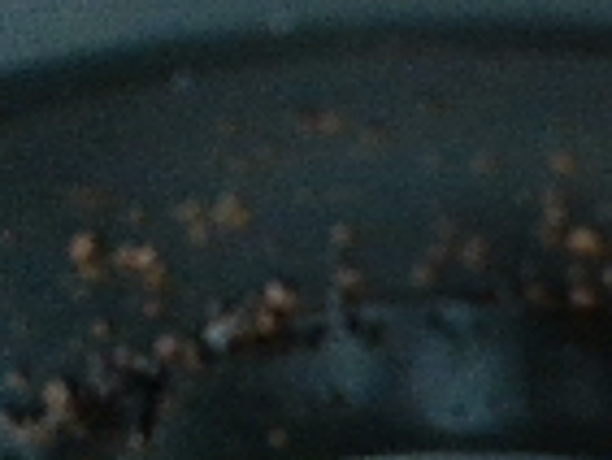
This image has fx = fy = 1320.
Find the depth of the point at column 531, row 262. I need it in millimeters. No need to be exact. Answer in JSON.
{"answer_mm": 60}
How much distance separates the camera from the point at column 106, row 423 (millimeters)? No need to be exact. Answer in JSON.
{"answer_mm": 69}
Tell me if the point at column 219, row 97 is beyond 100 millimetres from the camera. Answer in JSON.
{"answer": false}
Give the 3D distance separating the point at column 32, row 436 and the point at column 349, row 240. I need it in millimeters. No need to be exact. Answer in JSON.
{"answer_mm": 23}
How much distance separates the camera from the point at column 84, row 314 (millimeters)? No need to be exact. Answer in JSON.
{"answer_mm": 65}
The point at column 106, row 423 and the point at column 219, row 97: distance (millimeters)? No need to be exact. Answer in JSON.
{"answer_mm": 21}
Depth of the point at column 349, row 240 from the viewer (millimeters)? No need to be exact. Answer in JSON.
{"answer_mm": 60}
Report the depth value at the point at column 32, row 436. I need it in millimeters. No need to be exact. Answer in JSON.
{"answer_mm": 72}
